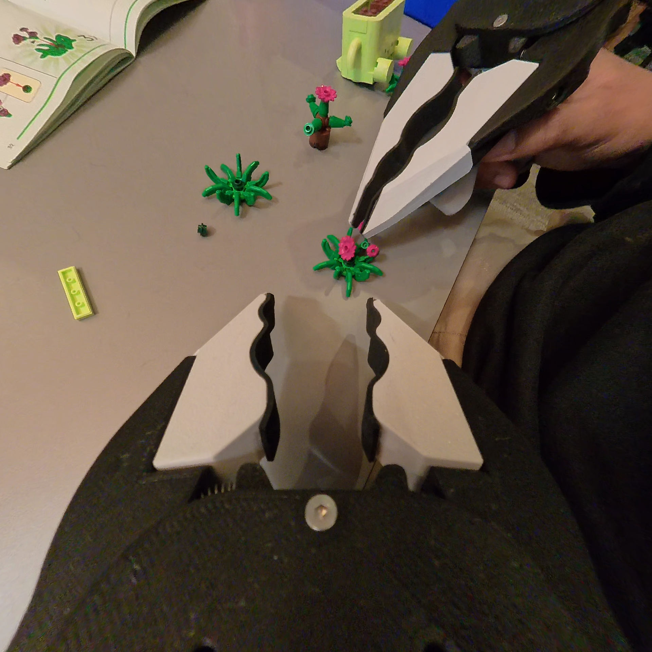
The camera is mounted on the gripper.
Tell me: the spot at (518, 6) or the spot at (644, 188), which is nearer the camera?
Of the two, the spot at (518, 6) and the spot at (644, 188), the one nearest the camera is the spot at (518, 6).
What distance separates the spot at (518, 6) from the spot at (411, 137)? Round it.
The distance from the spot at (518, 6) to the spot at (411, 137) is 6 centimeters.
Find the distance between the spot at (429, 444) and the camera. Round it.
Measured from the camera, the spot at (429, 444) is 7 centimeters away.
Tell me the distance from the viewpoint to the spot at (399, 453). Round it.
Looking through the camera, the spot at (399, 453) is about 7 centimeters away.
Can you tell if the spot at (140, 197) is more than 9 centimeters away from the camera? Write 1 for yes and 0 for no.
1
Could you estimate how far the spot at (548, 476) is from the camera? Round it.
The spot at (548, 476) is at a depth of 6 centimeters.
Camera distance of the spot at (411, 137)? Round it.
Seen from the camera, the spot at (411, 137) lies at a depth of 16 centimeters.
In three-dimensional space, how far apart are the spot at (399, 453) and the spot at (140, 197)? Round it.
Measured point to point, the spot at (399, 453) and the spot at (140, 197) are 21 centimeters apart.
